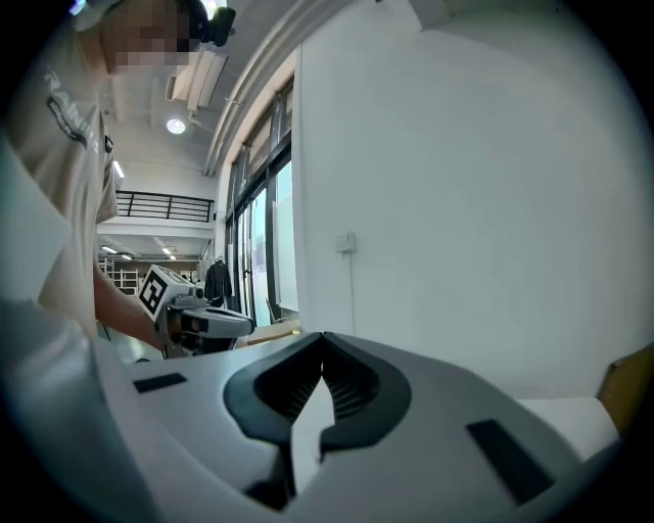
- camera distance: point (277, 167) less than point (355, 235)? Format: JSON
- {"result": false}
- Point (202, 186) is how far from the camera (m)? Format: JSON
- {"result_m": 4.12}
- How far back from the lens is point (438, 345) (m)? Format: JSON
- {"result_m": 0.41}
